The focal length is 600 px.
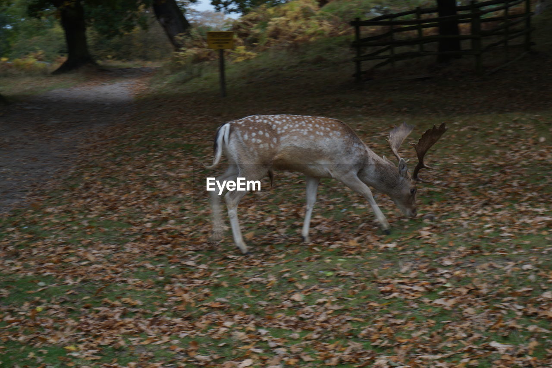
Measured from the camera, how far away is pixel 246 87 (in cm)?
2072

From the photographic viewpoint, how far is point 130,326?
7.14 m

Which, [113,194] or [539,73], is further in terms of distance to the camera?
[539,73]

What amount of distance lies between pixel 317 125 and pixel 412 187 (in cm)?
184

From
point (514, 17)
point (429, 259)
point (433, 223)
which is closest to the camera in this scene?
point (429, 259)

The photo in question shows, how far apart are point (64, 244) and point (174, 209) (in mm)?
2120

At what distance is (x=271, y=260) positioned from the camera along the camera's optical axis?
27.7 feet

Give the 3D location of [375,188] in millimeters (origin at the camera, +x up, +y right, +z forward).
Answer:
(-71, 1556, 9352)

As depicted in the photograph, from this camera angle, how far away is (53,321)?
7418mm

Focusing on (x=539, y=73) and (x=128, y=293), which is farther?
(x=539, y=73)

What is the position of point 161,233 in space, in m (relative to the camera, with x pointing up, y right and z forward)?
(-0.83, -1.95, 10.18)

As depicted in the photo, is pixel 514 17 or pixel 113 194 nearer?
pixel 113 194

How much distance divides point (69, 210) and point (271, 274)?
17.9 ft

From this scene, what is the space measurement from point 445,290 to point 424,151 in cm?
316

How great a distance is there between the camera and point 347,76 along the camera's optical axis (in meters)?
19.9

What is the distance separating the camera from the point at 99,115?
20.6 metres

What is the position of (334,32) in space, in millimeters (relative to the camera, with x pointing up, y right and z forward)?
(6345, 2464, 25000)

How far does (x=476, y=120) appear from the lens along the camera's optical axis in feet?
45.4

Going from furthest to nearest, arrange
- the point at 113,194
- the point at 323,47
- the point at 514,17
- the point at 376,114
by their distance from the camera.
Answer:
the point at 323,47
the point at 514,17
the point at 376,114
the point at 113,194

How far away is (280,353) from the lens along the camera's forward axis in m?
6.21

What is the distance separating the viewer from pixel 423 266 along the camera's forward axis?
292 inches

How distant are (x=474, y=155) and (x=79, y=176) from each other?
869cm

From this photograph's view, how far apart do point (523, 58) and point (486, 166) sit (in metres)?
8.23
